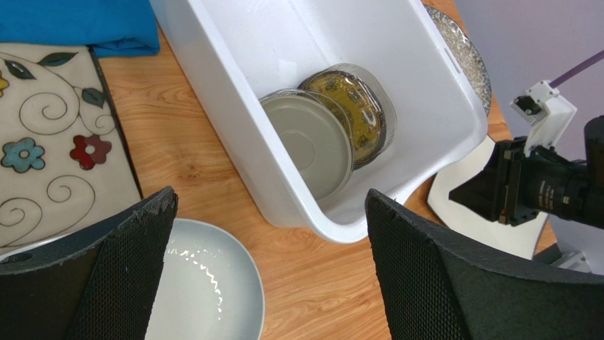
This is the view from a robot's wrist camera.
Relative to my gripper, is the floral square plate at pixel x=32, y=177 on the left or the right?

Left

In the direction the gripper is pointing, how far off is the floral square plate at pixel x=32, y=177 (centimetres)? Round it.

Around 11 cm

